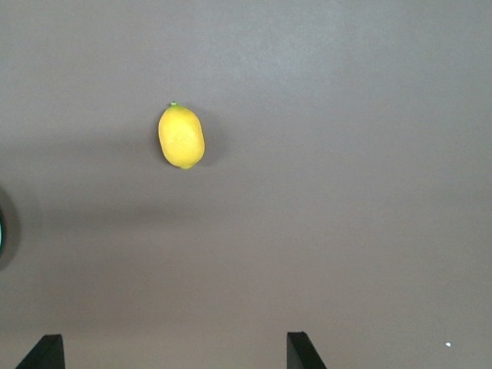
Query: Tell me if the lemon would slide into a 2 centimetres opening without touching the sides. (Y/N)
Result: N
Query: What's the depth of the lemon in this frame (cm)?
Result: 49.7
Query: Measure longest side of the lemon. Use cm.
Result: 9.4
